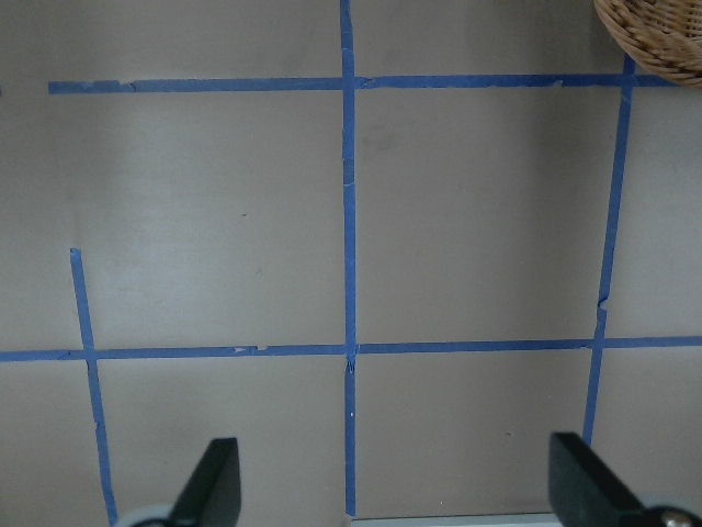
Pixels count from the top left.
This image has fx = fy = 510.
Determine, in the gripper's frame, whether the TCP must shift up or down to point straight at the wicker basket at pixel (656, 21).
Move the gripper up.

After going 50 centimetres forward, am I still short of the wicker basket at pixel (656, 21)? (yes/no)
no

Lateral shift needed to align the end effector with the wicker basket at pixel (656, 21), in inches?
9.0 inches to the right, more or less.

